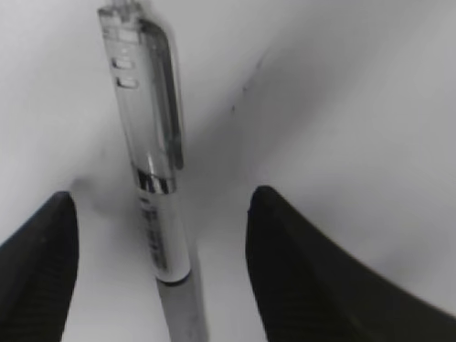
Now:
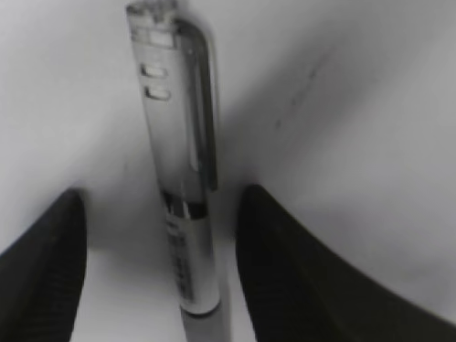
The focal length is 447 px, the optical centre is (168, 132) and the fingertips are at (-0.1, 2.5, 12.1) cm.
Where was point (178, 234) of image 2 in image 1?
[150, 208]
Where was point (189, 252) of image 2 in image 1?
[161, 225]
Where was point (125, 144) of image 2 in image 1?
[101, 130]
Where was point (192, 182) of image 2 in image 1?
[160, 160]
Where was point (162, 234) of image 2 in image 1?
[137, 209]
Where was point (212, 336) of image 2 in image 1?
[185, 302]
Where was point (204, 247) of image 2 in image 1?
[174, 219]
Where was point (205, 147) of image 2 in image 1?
[170, 130]
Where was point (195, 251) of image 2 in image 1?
[166, 224]
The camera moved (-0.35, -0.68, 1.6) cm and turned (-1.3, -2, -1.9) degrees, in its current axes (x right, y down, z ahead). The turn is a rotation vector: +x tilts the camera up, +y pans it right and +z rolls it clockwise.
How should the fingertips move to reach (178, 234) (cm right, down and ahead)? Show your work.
Match in image 1: (150, 208)
Lens distortion: small
Without the rotation = (150, 208) rotated by (1.3, 2, 1.9) degrees = (163, 197)
Disparity in y = 197 − 234 = -37 px
Pixels from centre = 197 − 132 = 65 px
Depth = (focal length × move down − pixels from centre × move ahead) ÷ disparity = (447 × (-0.68) − 65 × 1.6) ÷ (-37) = (-303.96 − 104) ÷ (-37) = -407.96 ÷ (-37) = 11.0 cm
Right of the camera = (x − centre x) × depth ÷ focal length = (178 − 168) × 11.0 ÷ 447 = 0.2 cm
Down from the camera = (y − centre y) × depth ÷ focal length = (234 − 132) × 11.0 ÷ 447 = 2.5 cm
From the fingertips = (right, down, depth) − fingertips = (0.2, 2.5, 11.0) − (-0.1, 2.5, 12.1) = (0.3, 0.0, -1.1) cm
Would closing now pinch that exact spot? yes
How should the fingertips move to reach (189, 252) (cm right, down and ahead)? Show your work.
Match in image 1: (161, 225)
Lens distortion: small
Without the rotation = (161, 225) rotated by (1.3, 2, 1.9) degrees = (174, 214)
Disparity in y = 214 − 252 = -38 px
Pixels from centre = 214 − 132 = 82 px
Depth = (focal length × move down − pixels from centre × move ahead) ÷ disparity = (447 × (-0.68) − 82 × 1.6) ÷ (-38) = (-303.96 − 131.2) ÷ (-38) = -435.16 ÷ (-38) = 11.5 cm
Right of the camera = (x − centre x) × depth ÷ focal length = (189 − 168) × 11.5 ÷ 447 = 0.5 cm
Down from the camera = (y − centre y) × depth ÷ focal length = (252 − 132) × 11.5 ÷ 447 = 3.1 cm
From the fingertips = (right, down, depth) − fingertips = (0.5, 3.1, 11.5) − (-0.1, 2.5, 12.1) = (0.6, 0.6, -0.6) cm
Would closing now pinch that exact spot? yes
